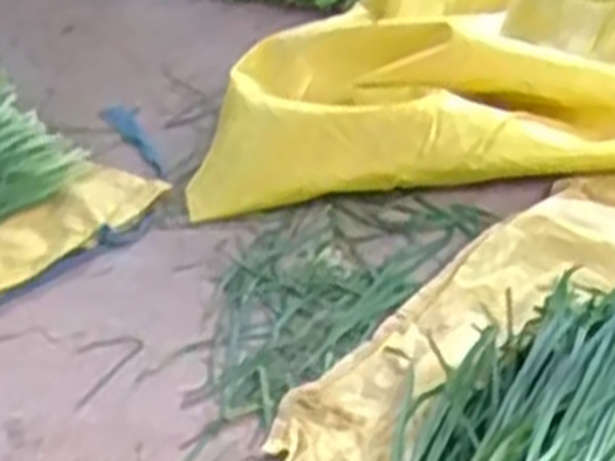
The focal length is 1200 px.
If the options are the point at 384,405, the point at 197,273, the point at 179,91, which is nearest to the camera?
the point at 384,405

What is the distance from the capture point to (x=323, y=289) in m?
1.171

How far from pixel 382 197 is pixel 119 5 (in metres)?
0.699

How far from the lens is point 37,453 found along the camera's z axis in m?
1.048

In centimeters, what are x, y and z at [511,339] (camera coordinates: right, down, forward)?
(17.5, 9.4, 101.9)

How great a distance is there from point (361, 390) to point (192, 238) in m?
0.330

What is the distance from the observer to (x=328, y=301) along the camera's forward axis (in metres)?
1.158

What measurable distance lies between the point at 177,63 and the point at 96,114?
137 millimetres

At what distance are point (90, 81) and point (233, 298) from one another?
0.547 m

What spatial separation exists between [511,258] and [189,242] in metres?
0.354

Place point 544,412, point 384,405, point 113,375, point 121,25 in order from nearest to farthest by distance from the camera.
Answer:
point 544,412 < point 384,405 < point 113,375 < point 121,25

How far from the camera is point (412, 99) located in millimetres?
1270

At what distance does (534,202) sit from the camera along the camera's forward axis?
4.066 feet

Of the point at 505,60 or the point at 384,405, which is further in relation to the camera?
the point at 505,60

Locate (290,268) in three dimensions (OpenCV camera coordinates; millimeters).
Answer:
(-17, 38, 1211)

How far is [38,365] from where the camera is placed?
114.5 cm

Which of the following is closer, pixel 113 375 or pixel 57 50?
pixel 113 375

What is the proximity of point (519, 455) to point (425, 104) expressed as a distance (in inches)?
20.29

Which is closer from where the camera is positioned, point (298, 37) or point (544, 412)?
point (544, 412)

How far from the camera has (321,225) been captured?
126.6cm

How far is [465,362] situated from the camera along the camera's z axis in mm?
1036

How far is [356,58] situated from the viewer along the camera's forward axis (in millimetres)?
1335

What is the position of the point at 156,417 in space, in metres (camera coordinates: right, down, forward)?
(-0.132, 0.164, 1.070)
